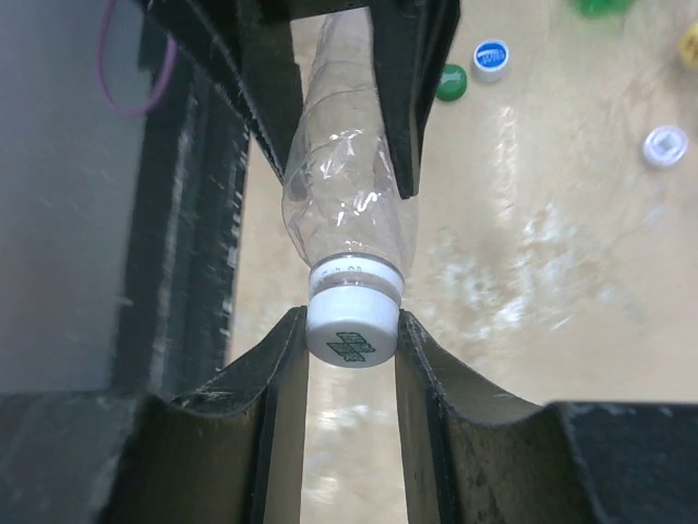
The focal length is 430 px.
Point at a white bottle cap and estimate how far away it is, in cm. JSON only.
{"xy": [352, 319], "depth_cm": 12.6}
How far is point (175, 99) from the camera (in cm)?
41.8
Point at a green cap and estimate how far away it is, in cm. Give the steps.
Pixel: (452, 87)
Endpoints: (451, 64), (451, 100)
Apparent span = 100 − 64 = 36 px
Real span ≈ 3.0 cm
Depth = focal length × real span / apparent span = 430 × 3.0 / 36 = 35.8 cm
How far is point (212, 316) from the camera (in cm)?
38.4
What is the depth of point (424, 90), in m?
0.173
